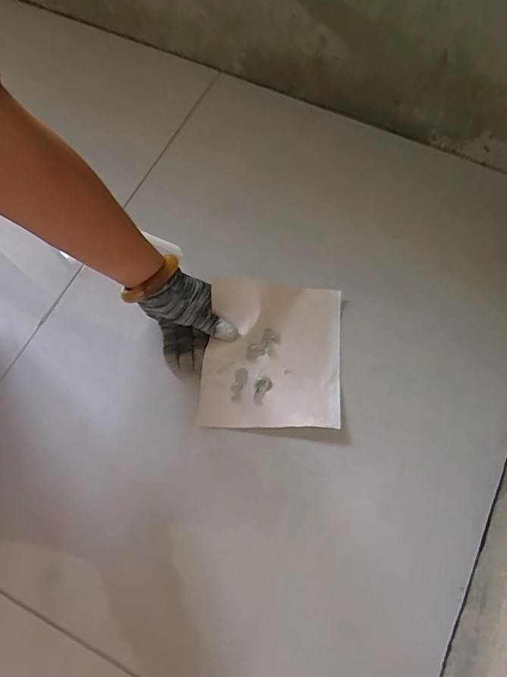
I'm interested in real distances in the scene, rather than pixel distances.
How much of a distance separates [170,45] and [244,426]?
0.607m

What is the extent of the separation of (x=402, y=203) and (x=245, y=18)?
0.335 m

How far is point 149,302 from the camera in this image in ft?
1.538

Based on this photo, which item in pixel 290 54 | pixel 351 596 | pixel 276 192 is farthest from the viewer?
pixel 276 192

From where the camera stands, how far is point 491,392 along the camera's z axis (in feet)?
1.554

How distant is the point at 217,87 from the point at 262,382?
0.495 metres

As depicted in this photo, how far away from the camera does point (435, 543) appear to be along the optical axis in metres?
0.425

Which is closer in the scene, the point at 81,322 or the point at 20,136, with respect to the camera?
the point at 20,136

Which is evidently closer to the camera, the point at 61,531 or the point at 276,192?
the point at 61,531

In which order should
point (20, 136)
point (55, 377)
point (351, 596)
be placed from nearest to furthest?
point (20, 136), point (351, 596), point (55, 377)

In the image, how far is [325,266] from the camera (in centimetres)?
73.4

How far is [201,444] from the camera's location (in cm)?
48.5

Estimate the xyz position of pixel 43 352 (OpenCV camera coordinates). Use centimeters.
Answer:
(-25.8, 1.8, 53.1)

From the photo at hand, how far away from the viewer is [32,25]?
781mm

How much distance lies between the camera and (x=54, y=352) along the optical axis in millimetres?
530

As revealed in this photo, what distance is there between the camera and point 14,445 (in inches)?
19.80

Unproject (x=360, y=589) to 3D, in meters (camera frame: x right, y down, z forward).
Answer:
(0.111, 0.260, 0.428)

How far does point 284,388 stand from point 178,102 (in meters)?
0.553

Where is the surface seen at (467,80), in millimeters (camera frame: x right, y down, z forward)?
(270, -325, 543)

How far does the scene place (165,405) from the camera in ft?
1.623

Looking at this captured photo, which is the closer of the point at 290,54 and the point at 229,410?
the point at 229,410

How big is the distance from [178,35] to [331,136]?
27.7cm

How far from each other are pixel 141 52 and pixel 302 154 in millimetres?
325
